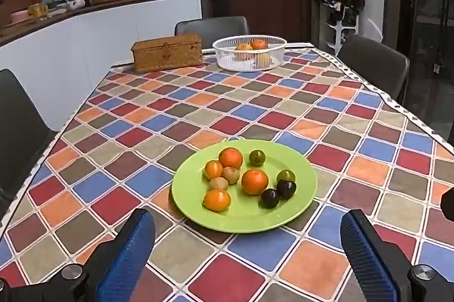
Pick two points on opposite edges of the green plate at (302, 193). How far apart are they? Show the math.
True size ~ 22.0 cm
Opposite edges: (170, 186), (317, 186)
Size in the image = 317 - 170 = 147 px
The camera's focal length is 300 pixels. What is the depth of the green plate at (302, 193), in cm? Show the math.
Distance = focal length * true size / size in the image = 300 * 22.0 / 147 = 44.9 cm
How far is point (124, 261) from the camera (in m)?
0.091
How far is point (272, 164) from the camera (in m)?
0.504
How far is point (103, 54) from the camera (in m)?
1.926
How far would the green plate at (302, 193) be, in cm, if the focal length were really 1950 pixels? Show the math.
Distance = focal length * true size / size in the image = 1950 * 22.0 / 147 = 291.8 cm
